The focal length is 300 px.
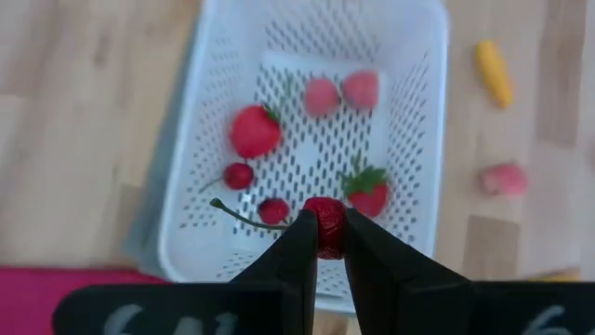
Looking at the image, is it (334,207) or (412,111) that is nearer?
(334,207)

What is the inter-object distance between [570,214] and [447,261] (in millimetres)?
117

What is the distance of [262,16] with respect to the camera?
0.724 ft

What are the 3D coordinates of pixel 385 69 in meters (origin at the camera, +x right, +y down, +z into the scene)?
(0.073, -0.087, 0.259)

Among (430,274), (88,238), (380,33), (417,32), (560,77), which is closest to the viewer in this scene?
(430,274)

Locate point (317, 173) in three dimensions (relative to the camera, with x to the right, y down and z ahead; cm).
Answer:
(1.4, 0.3, 25.3)

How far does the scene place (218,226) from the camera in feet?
0.786

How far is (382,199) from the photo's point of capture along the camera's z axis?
0.224 m

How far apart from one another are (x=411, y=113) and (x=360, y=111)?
5.7 cm

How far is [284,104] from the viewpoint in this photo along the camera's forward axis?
0.260 m

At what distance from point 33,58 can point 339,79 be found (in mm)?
275

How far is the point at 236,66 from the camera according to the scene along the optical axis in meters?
0.241

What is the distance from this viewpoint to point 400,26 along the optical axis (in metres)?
0.210

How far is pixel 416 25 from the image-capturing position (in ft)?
0.655

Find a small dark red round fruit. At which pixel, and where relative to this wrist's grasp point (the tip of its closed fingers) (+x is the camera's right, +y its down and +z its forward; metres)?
[324, 226], offset (-0.002, 0.000, -0.006)

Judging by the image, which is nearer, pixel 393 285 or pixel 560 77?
pixel 393 285

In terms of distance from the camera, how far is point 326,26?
0.738ft

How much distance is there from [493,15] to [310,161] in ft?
0.734

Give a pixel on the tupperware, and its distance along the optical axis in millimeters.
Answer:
[307, 158], 254 millimeters
